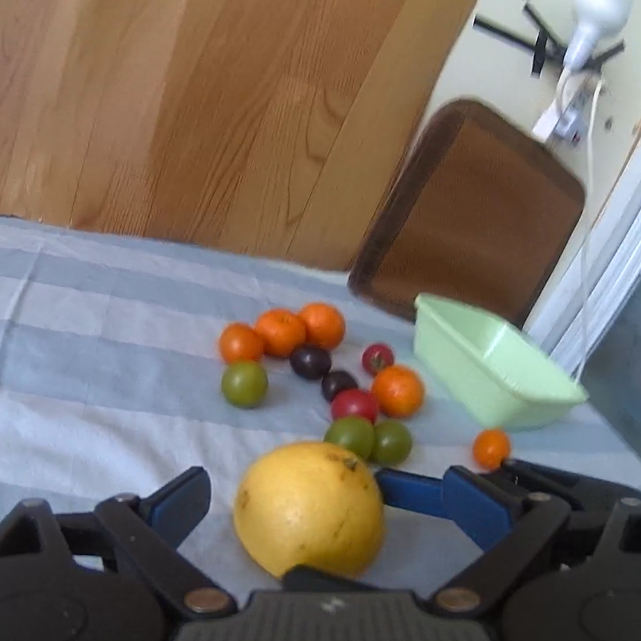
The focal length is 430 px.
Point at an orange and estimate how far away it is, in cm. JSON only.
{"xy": [399, 392], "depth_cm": 29.9}
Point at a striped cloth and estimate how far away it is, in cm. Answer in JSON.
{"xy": [53, 364], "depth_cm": 20.6}
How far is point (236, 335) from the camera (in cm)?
27.2
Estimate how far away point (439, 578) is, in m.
0.204
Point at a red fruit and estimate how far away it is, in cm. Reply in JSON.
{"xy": [355, 402], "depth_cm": 26.4}
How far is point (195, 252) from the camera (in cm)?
45.0
